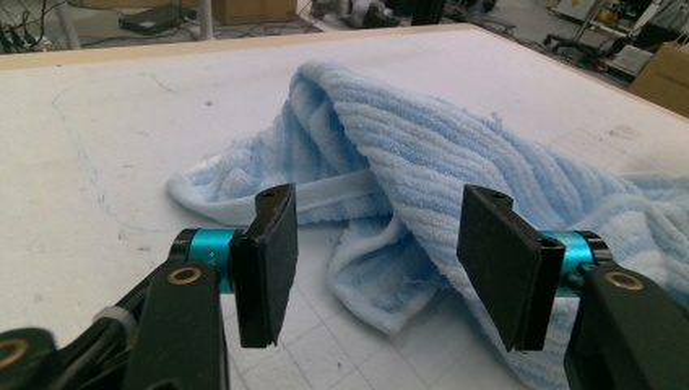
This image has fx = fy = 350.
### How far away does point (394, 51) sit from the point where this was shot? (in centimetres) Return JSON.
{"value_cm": 44.7}

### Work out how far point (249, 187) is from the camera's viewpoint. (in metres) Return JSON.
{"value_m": 0.198}

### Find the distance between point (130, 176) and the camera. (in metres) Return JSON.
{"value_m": 0.203}

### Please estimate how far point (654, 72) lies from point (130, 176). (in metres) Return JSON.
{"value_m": 3.195}

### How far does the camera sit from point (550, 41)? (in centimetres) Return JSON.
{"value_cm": 305.0}

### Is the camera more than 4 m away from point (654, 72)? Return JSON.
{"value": false}

